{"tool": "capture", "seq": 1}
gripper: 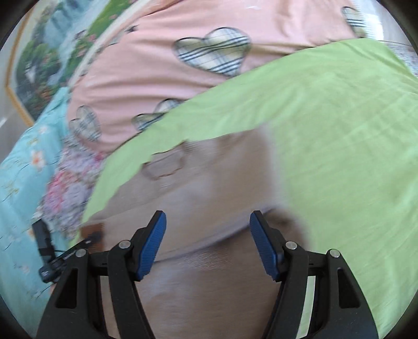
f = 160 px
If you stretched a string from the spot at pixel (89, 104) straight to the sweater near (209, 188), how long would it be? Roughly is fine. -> It comes to 23 inches.
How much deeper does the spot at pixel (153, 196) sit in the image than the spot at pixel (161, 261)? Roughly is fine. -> Depth difference is 5 inches.
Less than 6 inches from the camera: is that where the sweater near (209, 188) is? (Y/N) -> N
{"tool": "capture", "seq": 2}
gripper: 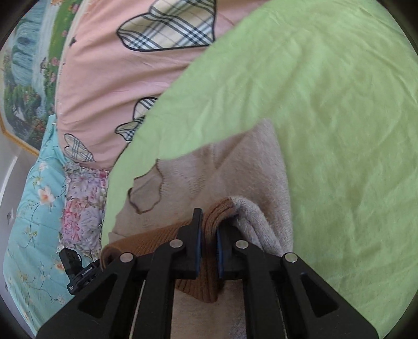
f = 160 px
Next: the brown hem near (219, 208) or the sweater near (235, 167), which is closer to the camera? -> The brown hem, by the look of it.
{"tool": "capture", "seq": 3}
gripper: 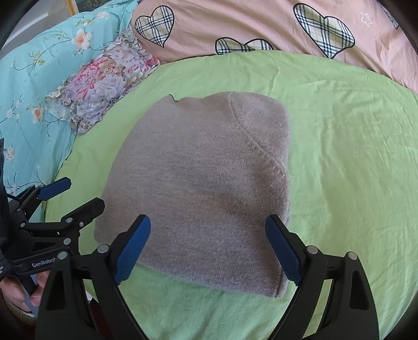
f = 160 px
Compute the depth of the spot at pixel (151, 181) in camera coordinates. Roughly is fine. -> The spot at pixel (151, 181) sits about 6 inches away.
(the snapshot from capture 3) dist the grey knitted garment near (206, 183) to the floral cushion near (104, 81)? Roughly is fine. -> I get 23 inches.
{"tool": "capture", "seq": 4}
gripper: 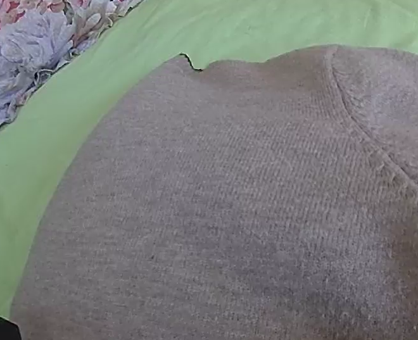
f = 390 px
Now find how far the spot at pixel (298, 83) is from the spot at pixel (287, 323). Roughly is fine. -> The distance is about 6 inches.
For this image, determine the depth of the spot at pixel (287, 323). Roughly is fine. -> Roughly 5 inches.
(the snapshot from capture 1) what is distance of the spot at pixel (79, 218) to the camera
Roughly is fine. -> Roughly 20 inches.
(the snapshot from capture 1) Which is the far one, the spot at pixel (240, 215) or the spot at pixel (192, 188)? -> The spot at pixel (192, 188) is further away.
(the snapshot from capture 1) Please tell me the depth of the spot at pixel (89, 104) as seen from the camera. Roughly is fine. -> Estimated at 18 inches.
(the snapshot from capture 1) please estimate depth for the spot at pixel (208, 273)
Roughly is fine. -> It's about 7 inches away.
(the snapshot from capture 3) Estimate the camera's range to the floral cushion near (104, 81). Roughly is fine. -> 17 inches from the camera.
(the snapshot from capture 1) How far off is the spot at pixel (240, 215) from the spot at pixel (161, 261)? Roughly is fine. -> Around 6 inches, point to point.
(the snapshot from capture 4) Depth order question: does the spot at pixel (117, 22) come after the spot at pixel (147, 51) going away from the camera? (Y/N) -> Y
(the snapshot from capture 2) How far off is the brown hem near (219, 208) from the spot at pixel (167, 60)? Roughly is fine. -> Just about 13 inches.
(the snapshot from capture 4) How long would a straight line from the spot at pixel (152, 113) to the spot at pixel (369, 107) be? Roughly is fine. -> About 5 inches apart.
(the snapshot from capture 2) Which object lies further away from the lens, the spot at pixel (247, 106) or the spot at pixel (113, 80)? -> My answer is the spot at pixel (113, 80).
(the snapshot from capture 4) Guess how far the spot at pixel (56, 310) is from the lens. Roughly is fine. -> About 7 inches.
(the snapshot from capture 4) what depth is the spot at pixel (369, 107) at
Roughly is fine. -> The spot at pixel (369, 107) sits about 7 inches away.
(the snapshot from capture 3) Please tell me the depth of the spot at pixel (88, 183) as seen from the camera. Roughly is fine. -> Around 11 inches.
